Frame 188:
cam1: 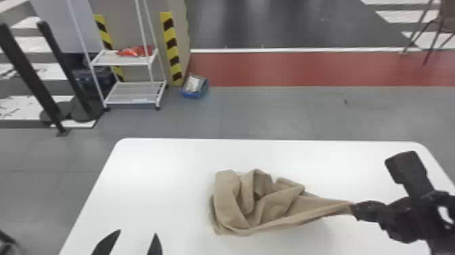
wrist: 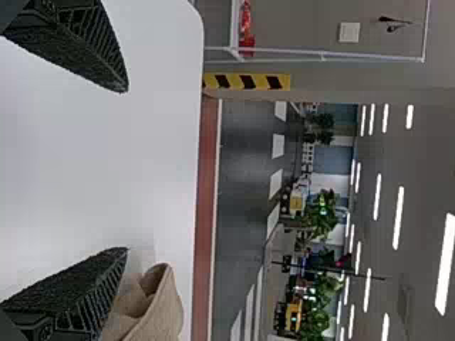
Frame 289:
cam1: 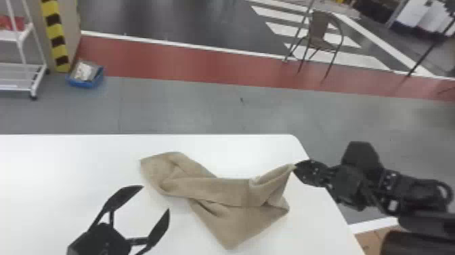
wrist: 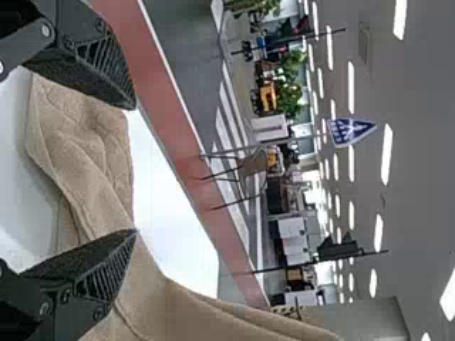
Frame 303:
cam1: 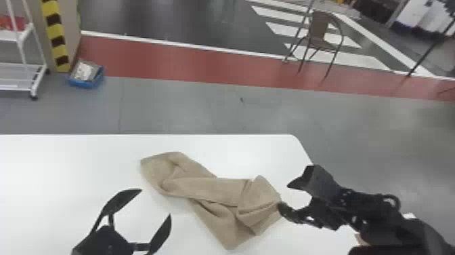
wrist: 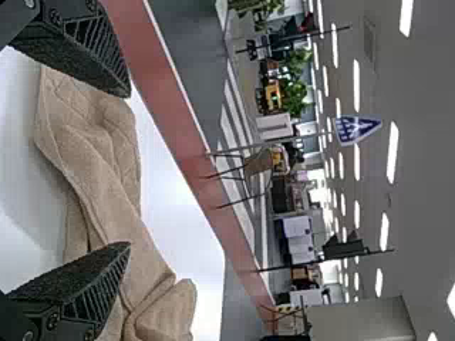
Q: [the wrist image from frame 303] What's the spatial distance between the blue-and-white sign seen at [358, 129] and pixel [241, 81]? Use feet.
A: 15.1
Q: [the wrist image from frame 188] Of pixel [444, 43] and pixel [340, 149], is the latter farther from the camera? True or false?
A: true
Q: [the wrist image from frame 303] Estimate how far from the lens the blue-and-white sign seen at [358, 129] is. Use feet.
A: 10.5
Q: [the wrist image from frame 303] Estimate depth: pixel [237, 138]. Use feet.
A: 18.7
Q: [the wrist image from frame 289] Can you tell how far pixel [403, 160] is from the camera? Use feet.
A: 14.6
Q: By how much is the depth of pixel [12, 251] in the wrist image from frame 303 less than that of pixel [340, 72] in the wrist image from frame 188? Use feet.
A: 5.5
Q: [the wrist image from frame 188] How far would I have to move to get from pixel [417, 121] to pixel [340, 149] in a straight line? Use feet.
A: 23.8
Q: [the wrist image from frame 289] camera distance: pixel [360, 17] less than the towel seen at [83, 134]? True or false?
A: false
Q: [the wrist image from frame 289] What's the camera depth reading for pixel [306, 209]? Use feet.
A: 28.2
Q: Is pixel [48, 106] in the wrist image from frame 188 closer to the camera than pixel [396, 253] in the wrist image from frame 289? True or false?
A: true
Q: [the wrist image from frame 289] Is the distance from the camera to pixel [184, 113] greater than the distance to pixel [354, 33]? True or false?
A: false
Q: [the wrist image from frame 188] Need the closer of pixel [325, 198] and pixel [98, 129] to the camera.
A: pixel [98, 129]
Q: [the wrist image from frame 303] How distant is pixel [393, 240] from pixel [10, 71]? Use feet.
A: 22.2
